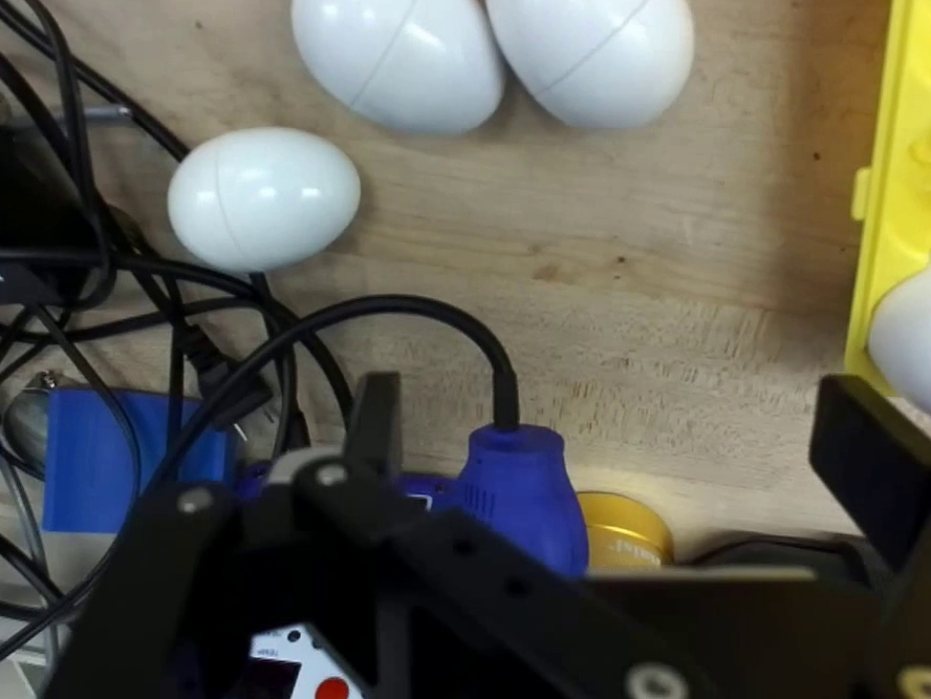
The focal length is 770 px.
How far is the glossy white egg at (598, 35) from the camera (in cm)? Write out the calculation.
Actual span ≈ 5.0 cm
Endpoints: (495, 35), (693, 35)
Apparent span = 693 - 495 = 198 px
Distance = focal length · actual span / apparent span = 770 · 5.0 / 198 = 19.4 cm
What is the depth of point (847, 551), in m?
0.33
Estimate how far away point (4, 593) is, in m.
0.39
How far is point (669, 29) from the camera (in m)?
0.19
